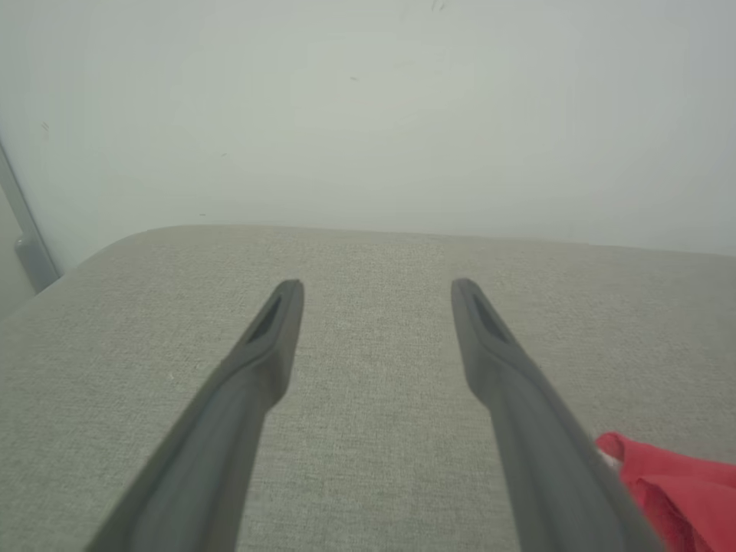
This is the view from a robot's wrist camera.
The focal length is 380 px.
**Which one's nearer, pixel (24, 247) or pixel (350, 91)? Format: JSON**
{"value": "pixel (350, 91)"}

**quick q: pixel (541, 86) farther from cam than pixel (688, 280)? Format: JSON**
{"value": true}

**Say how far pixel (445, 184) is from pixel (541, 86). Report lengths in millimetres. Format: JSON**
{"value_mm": 193}

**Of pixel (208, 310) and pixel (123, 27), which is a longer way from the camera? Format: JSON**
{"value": "pixel (123, 27)"}

